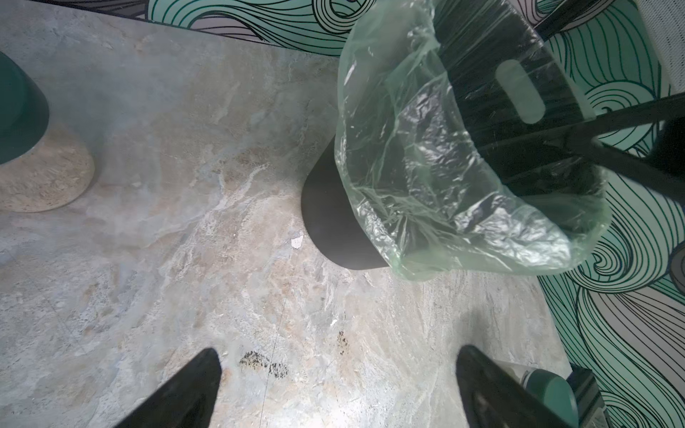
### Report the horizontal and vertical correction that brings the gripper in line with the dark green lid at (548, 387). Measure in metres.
right: 0.280 and down: 0.243

